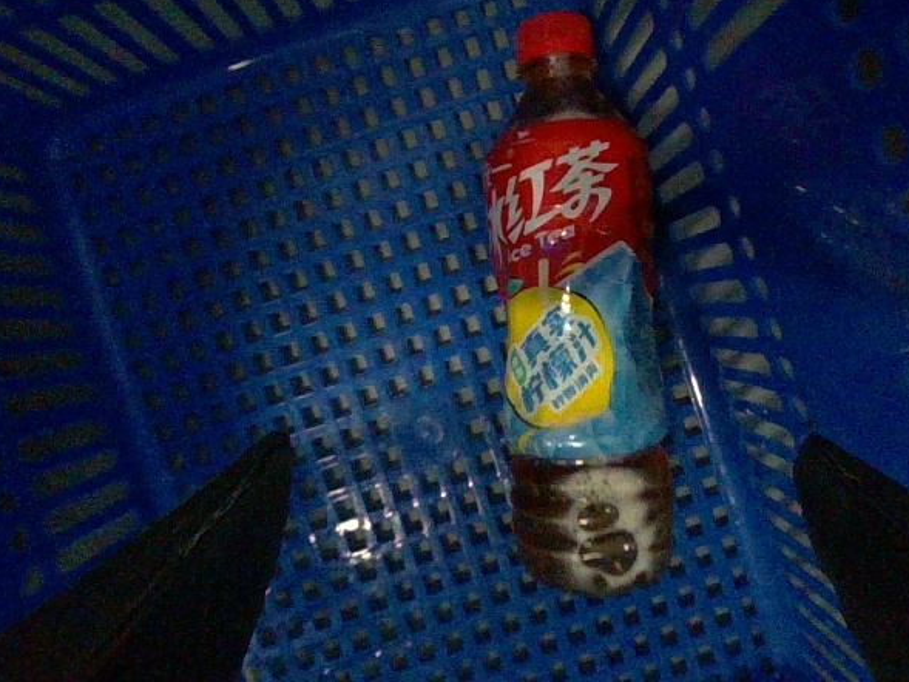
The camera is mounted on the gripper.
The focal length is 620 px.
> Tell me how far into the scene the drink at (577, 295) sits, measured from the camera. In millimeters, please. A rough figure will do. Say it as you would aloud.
two hundred twenty-five millimetres
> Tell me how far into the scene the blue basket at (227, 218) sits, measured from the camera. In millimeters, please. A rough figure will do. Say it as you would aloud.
two hundred seventy-eight millimetres
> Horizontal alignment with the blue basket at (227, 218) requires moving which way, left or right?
left
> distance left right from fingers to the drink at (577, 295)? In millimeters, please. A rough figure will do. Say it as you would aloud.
right: twenty-four millimetres
